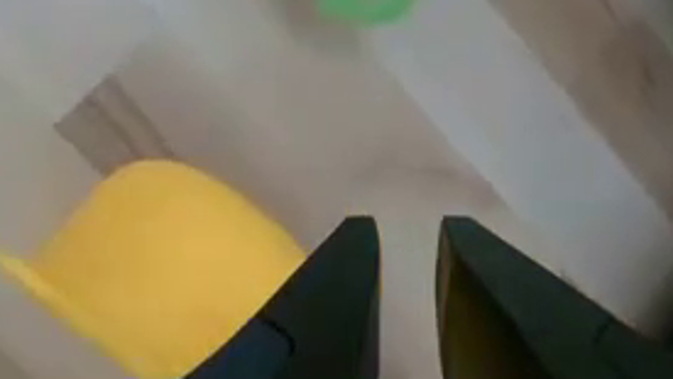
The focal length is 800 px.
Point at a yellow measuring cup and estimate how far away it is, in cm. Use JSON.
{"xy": [167, 272], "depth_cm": 18.0}
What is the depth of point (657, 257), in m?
0.302
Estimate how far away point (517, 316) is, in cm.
7.4
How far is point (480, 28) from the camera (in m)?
0.276
